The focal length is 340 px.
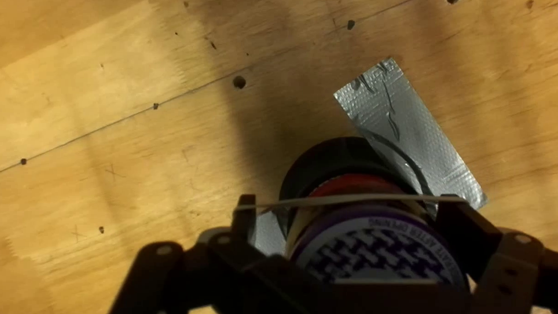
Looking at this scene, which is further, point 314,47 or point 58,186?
point 58,186

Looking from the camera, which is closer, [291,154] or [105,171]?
[291,154]

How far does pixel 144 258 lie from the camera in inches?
4.12

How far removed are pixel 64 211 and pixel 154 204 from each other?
3.15 inches

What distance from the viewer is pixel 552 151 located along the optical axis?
0.737 feet

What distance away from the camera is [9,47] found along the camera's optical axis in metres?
0.270

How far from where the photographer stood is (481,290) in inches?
3.25

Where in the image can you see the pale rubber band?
(308,202)

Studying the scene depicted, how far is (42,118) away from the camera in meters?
0.274

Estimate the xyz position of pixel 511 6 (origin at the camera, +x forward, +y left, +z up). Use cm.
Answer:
(21.6, -15.0, 9.7)

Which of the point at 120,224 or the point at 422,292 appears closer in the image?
the point at 422,292

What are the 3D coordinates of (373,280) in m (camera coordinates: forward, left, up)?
(0.118, -0.033, -0.043)

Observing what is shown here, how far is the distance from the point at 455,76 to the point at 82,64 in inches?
10.82

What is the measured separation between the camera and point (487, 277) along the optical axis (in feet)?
0.289

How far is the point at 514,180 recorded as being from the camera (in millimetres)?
231

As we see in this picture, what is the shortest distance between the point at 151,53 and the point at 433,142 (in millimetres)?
215

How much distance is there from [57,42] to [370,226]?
0.902ft

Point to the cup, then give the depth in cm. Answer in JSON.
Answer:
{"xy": [377, 248], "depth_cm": 11.8}

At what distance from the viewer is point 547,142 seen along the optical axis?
224mm
